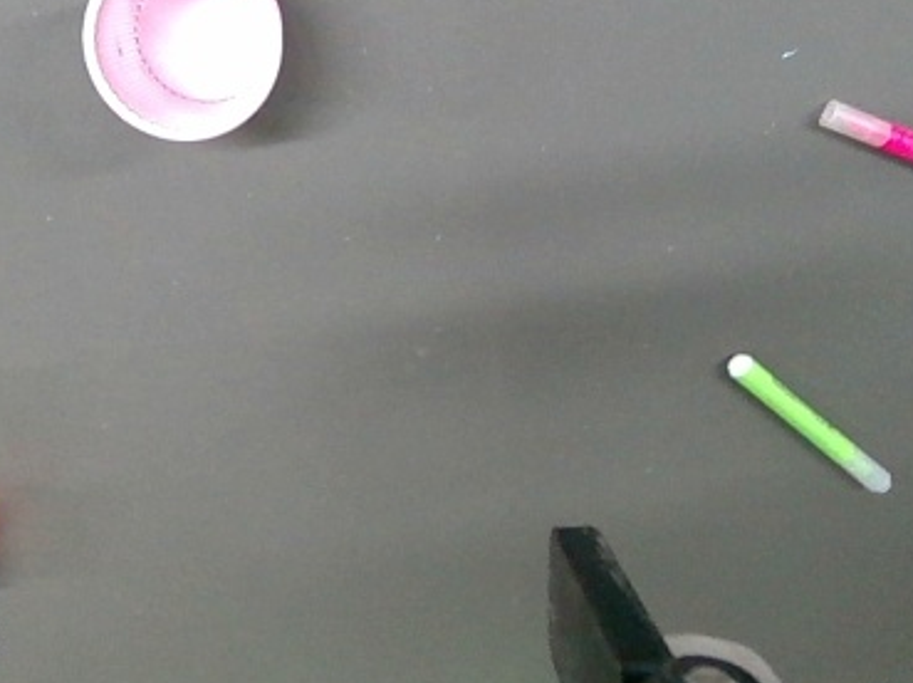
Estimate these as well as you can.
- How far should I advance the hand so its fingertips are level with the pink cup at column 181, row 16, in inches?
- Roughly 14.7 in.
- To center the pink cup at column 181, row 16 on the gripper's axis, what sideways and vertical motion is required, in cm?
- Left: 7.4 cm, up: 14.7 cm.
